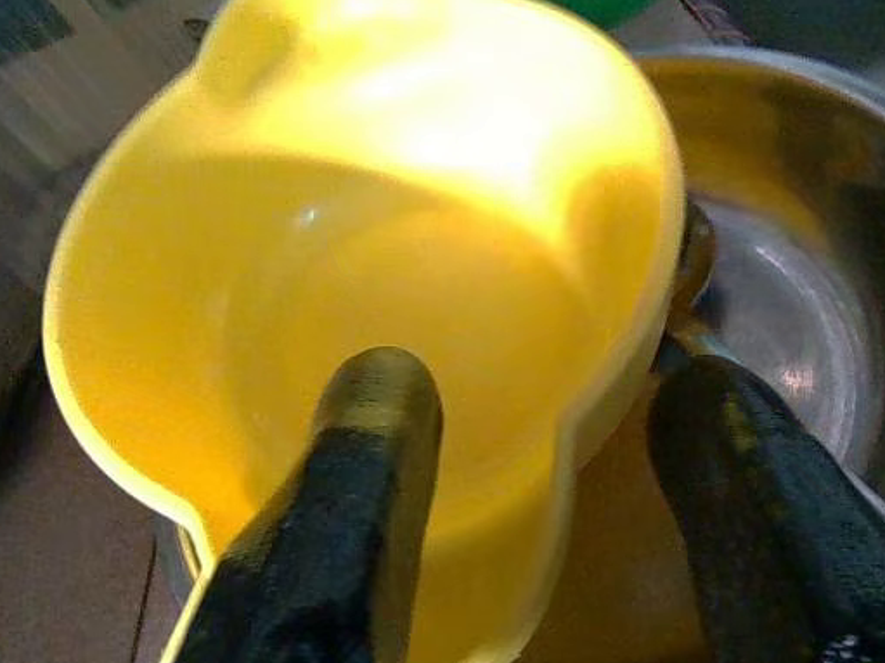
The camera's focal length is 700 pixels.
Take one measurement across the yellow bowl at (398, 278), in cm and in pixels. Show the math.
Real span ≈ 11.8 cm
Edge pixels: (202, 560), (577, 23)
Span in the image = sqrt((577 - 202)^2 + (560 - 23)^2) = 655 px
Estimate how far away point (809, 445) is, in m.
0.074
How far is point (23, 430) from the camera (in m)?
0.223
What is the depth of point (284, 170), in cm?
16.6
